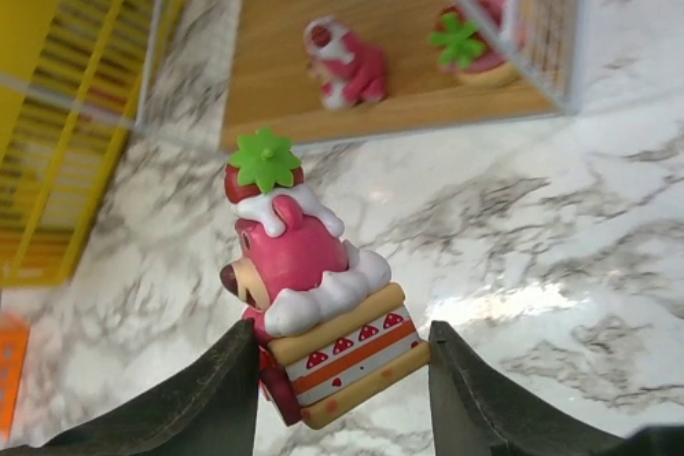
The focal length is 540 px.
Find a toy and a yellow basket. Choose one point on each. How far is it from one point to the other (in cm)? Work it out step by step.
Toy: at (335, 334), depth ≈ 13.4 cm
Yellow basket: at (43, 4), depth ≈ 45.8 cm
Gap in the image plane ≈ 36.1 cm
Depth gap = 45.8 − 13.4 = 32.4 cm
Total distance = √(gap in the image plane² + depth gap²) = √(36.1² + 32.4²) = 48.5 cm
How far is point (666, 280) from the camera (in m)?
0.244
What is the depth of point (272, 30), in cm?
43.0
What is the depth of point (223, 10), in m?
0.502
